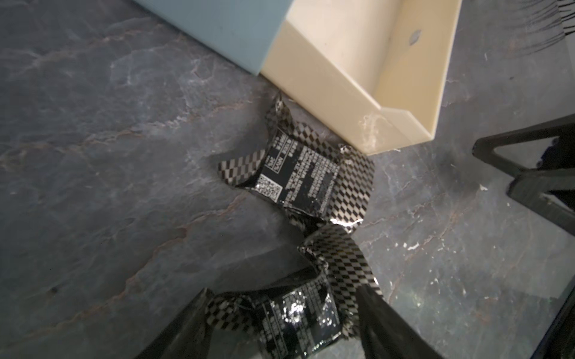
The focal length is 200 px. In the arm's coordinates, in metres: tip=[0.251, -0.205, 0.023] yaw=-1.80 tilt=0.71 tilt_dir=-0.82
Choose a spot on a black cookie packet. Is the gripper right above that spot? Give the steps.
Black cookie packet: pixel (295, 317)
Where the gripper would land: (285, 295)
Error right in the picture ≈ 0.003 m
Error up in the picture ≈ -0.007 m
Picture right, in the arm's axes = (cos(yaw), sin(yaw)) = (cos(-1.80), sin(-1.80)) = (-0.227, -0.974)
Picture up, in the arm's axes = (-sin(yaw), cos(yaw)) = (0.974, -0.227)
Move = error right × picture right + error up × picture up = 0.003 × (-0.227, -0.974) + (-0.007) × (0.974, -0.227) = (-0.007, -0.001) m
Target = tip + move = (0.251, -0.205) + (-0.007, -0.001) = (0.244, -0.206) m
Length of the move = √((-0.007)² + (-0.001)²) = 0.007 m
Lined up (within 0.02 m)? 0.007 < 0.02, so yes
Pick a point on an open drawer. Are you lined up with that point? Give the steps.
Open drawer: pixel (317, 90)
Where the gripper would land: (285, 295)
Error right in the picture ≈ 0.013 m
Error up in the picture ≈ 0.093 m
Picture right, in the arm's axes = (cos(yaw), sin(yaw)) = (cos(-1.80), sin(-1.80)) = (-0.227, -0.974)
Picture up, in the arm's axes = (-sin(yaw), cos(yaw)) = (0.974, -0.227)
Move = error right × picture right + error up × picture up = 0.013 × (-0.227, -0.974) + 0.093 × (0.974, -0.227) = (0.088, -0.034) m
Target = tip + move = (0.251, -0.205) + (0.088, -0.034) = (0.339, -0.239) m
Length of the move = √(0.088² + (-0.034)²) = 0.094 m
Lined up (within 0.02 m)? 0.094 ≥ 0.02, so no
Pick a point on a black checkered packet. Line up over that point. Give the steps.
Black checkered packet: pixel (298, 180)
Where the gripper would land: (285, 295)
Error right in the picture ≈ 0.007 m
Error up in the picture ≈ 0.052 m
Picture right, in the arm's axes = (cos(yaw), sin(yaw)) = (cos(-1.80), sin(-1.80)) = (-0.227, -0.974)
Picture up, in the arm's axes = (-sin(yaw), cos(yaw)) = (0.974, -0.227)
Move = error right × picture right + error up × picture up = 0.007 × (-0.227, -0.974) + 0.052 × (0.974, -0.227) = (0.049, -0.019) m
Target = tip + move = (0.251, -0.205) + (0.049, -0.019) = (0.300, -0.224) m
Length of the move = √(0.049² + (-0.019)²) = 0.053 m
Lined up before moving (within 0.02 m)? 0.053 ≥ 0.02, so no
